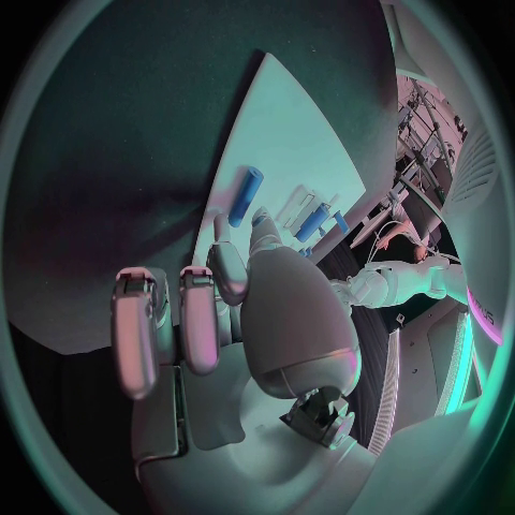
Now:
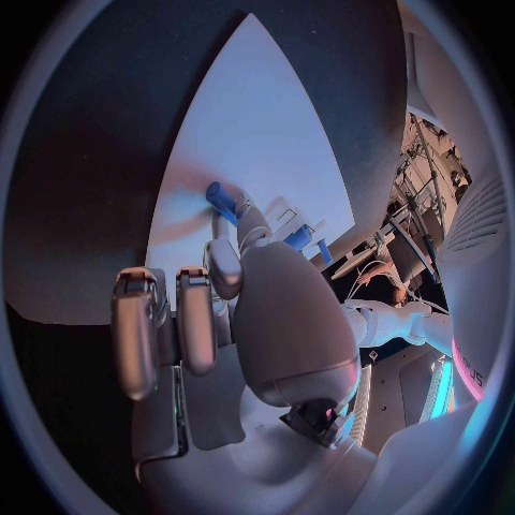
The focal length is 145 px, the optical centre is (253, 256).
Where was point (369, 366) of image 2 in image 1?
[397, 330]
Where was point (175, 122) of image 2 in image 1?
[217, 148]
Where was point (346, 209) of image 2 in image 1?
[355, 180]
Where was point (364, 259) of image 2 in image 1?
[380, 221]
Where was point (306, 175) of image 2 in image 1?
[318, 162]
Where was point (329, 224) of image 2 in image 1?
[342, 196]
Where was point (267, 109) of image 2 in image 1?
[285, 122]
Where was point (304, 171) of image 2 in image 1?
[316, 159]
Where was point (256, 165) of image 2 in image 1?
[280, 165]
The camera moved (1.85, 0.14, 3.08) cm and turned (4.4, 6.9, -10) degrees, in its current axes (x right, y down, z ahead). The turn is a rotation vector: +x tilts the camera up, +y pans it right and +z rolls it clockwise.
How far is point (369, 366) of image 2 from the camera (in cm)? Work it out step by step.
In image 1: (397, 330)
Lens distortion: too large to triangulate
Estimated depth ~ 204.3 cm
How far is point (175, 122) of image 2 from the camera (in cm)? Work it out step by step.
In image 1: (217, 148)
Lens distortion: too large to triangulate
Estimated depth ~ 6.3 cm
